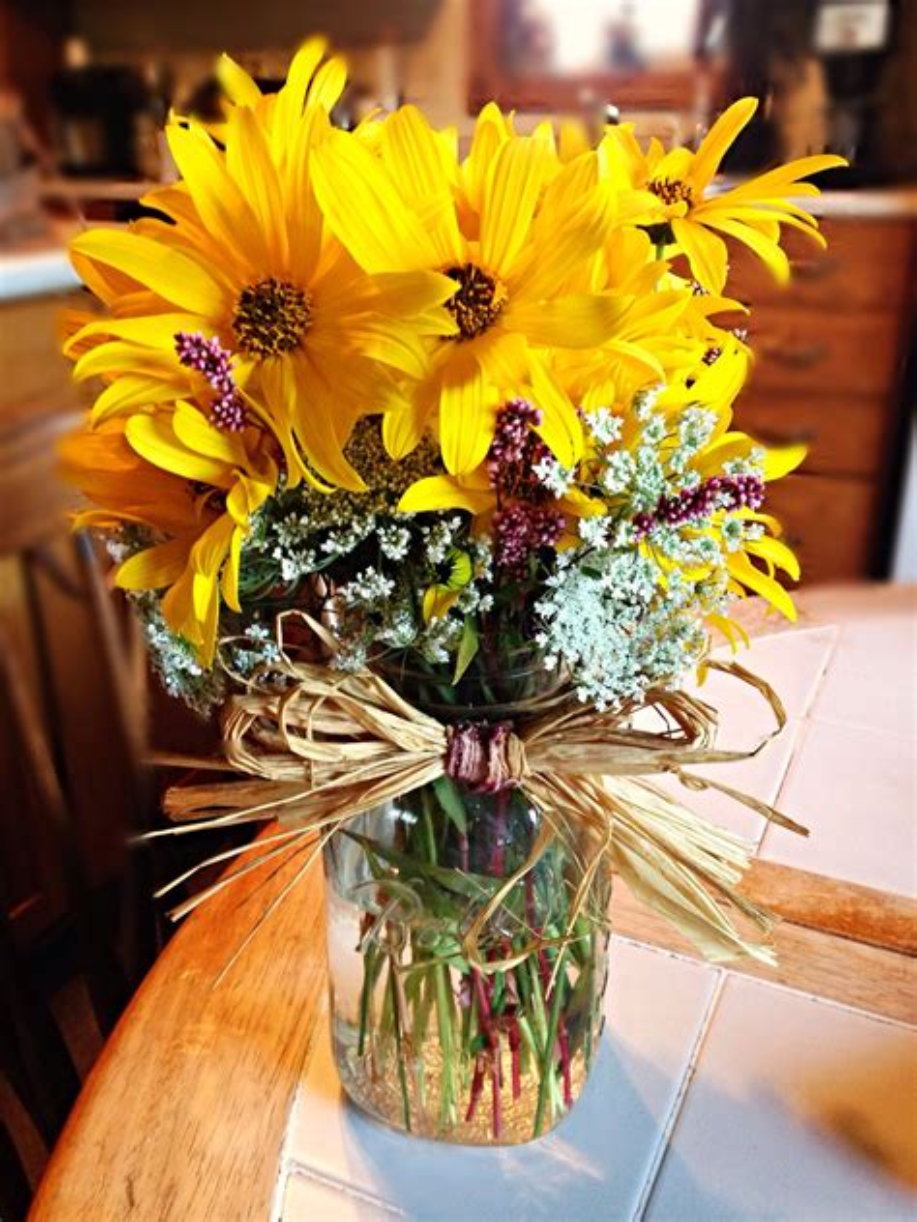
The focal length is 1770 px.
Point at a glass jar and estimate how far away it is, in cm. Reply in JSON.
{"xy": [465, 946], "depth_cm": 54.1}
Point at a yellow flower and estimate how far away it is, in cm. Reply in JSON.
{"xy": [258, 285], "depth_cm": 46.6}
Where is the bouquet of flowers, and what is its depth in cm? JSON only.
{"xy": [443, 544], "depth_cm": 47.5}
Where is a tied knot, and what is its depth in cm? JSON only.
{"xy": [484, 756], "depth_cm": 52.8}
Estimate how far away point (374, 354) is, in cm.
44.9
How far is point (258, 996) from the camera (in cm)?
64.3
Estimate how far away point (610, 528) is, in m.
0.477
